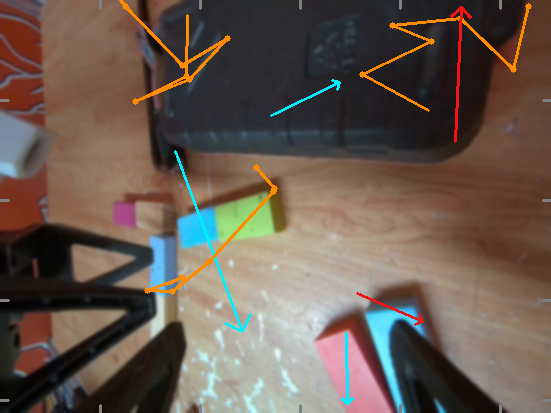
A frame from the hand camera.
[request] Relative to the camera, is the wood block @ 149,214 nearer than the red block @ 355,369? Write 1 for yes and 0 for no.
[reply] 0
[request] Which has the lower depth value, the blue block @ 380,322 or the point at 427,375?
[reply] The point at 427,375.
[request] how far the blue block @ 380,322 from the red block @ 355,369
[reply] Roughly 0.033 metres.
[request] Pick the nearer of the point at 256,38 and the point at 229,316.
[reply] The point at 256,38.
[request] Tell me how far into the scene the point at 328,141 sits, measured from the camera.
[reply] Roughly 0.101 metres.
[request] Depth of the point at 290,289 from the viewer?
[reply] Roughly 0.182 metres.
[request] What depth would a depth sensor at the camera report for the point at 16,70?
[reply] Roughly 0.539 metres.
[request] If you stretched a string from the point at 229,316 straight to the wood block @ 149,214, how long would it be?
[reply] Roughly 0.145 metres.
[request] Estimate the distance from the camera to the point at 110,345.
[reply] Roughly 0.134 metres.
